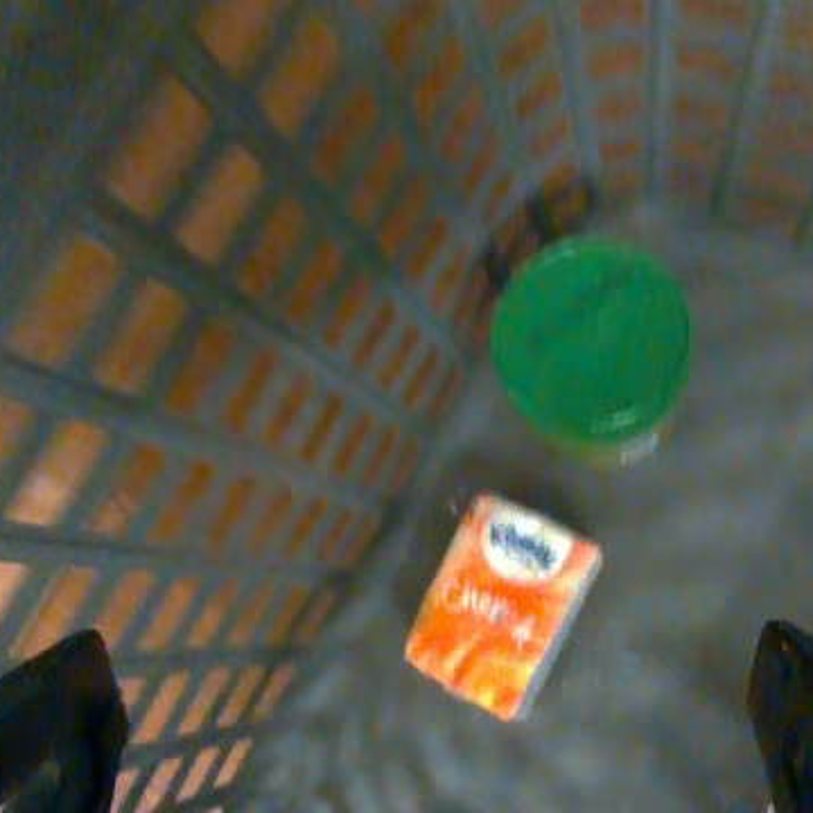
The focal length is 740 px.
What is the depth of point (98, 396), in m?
0.164
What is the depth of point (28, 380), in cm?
14.8
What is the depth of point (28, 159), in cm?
13.0
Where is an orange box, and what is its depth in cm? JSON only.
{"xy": [518, 565], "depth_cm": 28.7}
